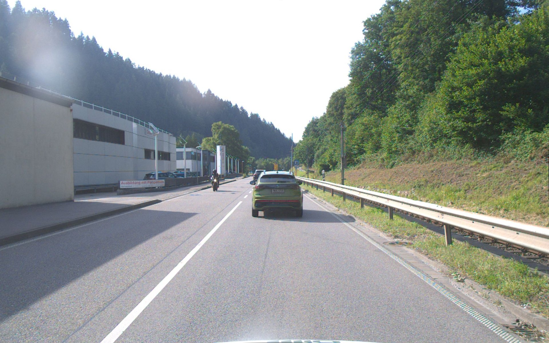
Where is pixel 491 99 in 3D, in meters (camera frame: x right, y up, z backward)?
(13.46, 4.15, -29.22)

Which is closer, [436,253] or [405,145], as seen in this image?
[436,253]

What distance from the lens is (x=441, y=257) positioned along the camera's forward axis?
7.87 meters

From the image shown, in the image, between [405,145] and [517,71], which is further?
[405,145]

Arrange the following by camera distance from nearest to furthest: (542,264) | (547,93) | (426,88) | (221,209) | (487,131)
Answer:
(542,264) < (221,209) < (547,93) < (487,131) < (426,88)

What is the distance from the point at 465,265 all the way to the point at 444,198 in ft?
70.1

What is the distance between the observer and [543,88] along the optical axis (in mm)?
27804

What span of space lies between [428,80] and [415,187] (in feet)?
127

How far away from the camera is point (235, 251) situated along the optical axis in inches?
352

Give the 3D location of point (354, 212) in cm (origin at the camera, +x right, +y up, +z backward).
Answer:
(262, -143, -1588)

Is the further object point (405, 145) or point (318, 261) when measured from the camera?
point (405, 145)

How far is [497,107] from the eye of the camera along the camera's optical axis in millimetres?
29413

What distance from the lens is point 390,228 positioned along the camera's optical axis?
453 inches

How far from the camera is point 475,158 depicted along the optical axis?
31996mm

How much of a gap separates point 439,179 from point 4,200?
2593cm

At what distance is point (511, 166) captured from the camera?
25912mm

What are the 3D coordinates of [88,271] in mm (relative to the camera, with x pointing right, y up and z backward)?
(-2927, -1509, -7095)

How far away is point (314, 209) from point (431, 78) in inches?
2037

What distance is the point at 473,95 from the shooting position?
29.6 metres

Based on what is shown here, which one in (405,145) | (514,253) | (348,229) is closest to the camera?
(514,253)

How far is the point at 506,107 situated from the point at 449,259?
23.5 metres

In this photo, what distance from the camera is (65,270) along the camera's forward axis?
711 cm

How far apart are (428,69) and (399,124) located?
1595 cm
